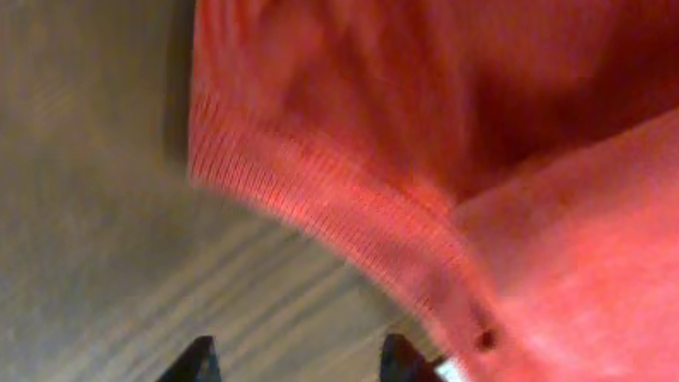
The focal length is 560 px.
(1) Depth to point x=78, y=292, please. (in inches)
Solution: 4.5 inches
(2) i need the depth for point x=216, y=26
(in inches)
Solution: 4.2 inches
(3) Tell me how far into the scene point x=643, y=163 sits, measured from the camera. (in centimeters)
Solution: 12.8 centimeters
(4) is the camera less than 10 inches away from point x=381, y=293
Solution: yes
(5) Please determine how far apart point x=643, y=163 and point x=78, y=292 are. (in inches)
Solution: 5.0 inches
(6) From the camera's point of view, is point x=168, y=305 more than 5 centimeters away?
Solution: yes
